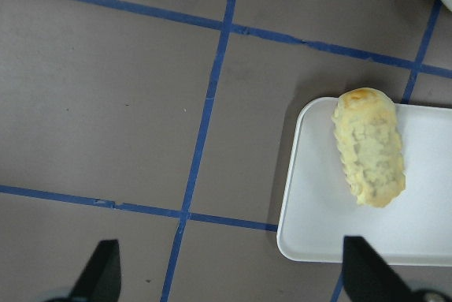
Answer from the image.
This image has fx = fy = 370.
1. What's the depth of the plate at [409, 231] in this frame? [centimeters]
~49.0 cm
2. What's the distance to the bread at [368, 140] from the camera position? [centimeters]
~40.3 cm
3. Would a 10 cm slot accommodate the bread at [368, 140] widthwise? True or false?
true
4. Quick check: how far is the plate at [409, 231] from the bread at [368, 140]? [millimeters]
~182 mm
